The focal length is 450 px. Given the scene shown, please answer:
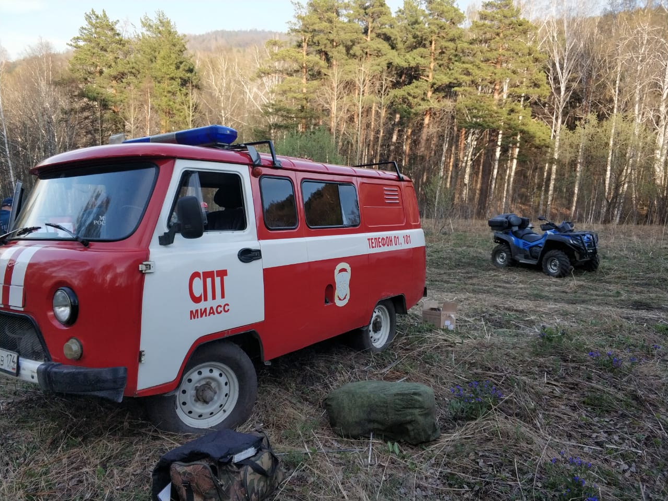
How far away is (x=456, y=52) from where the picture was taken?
2862 cm

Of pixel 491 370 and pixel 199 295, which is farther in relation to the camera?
pixel 491 370

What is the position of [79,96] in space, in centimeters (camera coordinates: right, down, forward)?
(-1605, -973, 2861)

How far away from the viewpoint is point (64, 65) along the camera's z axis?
31.4m

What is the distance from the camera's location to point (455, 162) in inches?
1257

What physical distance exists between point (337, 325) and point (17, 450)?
2.85 meters

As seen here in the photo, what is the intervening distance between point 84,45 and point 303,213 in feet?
108

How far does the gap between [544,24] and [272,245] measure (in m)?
34.1

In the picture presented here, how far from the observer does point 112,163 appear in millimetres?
3369

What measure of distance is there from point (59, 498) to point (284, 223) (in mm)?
2583

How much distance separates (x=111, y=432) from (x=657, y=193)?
77.7 ft

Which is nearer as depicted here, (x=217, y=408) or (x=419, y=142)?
(x=217, y=408)

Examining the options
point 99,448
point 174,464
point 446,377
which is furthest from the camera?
point 446,377

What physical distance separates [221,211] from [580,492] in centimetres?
329

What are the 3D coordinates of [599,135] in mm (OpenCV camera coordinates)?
(14875, -6448, 25389)

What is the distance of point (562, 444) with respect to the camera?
3642mm

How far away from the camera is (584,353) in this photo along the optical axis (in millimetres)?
5340

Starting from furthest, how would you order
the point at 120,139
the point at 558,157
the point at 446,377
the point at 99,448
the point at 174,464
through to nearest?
the point at 558,157
the point at 446,377
the point at 120,139
the point at 99,448
the point at 174,464

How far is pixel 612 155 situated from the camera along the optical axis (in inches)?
935

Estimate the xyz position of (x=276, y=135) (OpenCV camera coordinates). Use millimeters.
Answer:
(-3569, -7107, 28004)

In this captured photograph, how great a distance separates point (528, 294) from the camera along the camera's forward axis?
30.6 ft

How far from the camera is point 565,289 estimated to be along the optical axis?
9.74m
